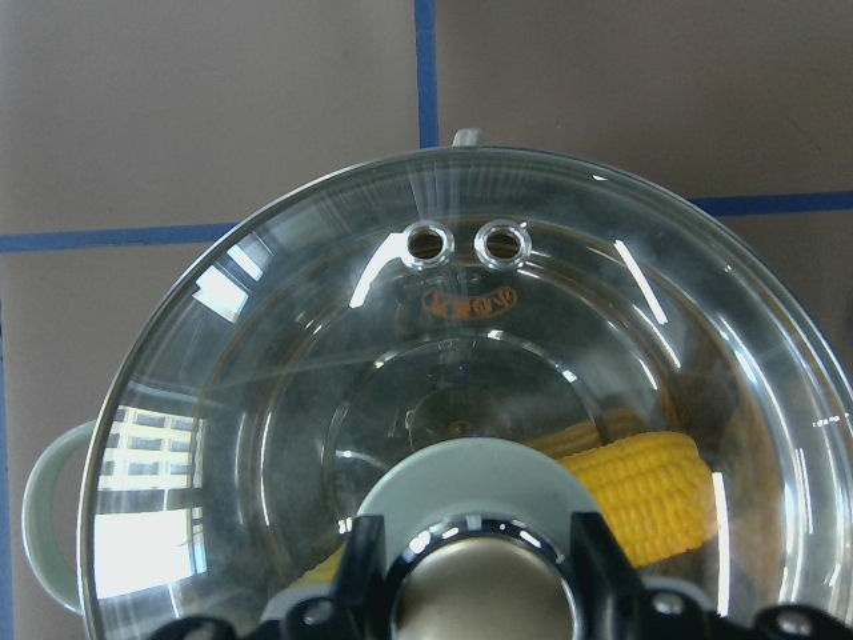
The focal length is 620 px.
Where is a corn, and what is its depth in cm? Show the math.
Pixel: (649, 486)
Edges: (625, 438), (664, 557)
Size in the image = √((664 − 625)² + (557 − 438)²) = 125 px
Actual size ≈ 4.5 cm
Depth = focal length × actual size ÷ size in the image = 620 × 4.5 ÷ 125 = 22.3 cm
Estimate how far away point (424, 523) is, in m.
0.144
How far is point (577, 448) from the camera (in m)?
0.283
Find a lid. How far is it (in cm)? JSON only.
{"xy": [339, 330], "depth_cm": 26.0}
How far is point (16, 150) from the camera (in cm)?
33.4
